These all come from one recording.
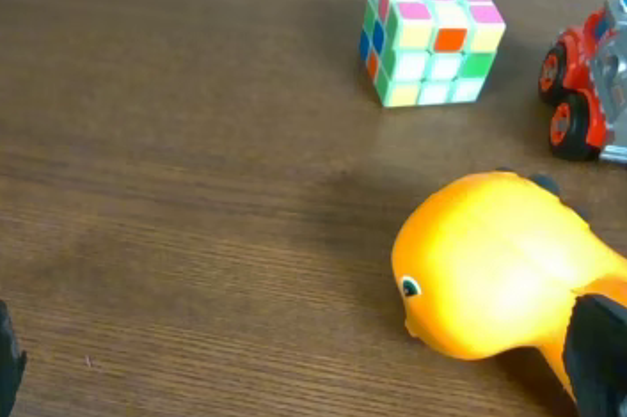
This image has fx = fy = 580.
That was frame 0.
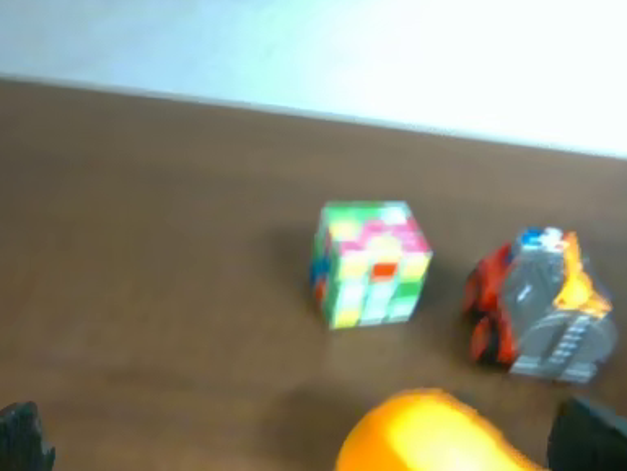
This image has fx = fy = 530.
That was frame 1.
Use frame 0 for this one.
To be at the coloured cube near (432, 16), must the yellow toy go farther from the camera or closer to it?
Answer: farther
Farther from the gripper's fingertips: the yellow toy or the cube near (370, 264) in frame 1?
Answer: the cube
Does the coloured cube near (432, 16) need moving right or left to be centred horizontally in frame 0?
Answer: left
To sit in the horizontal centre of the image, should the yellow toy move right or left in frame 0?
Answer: left
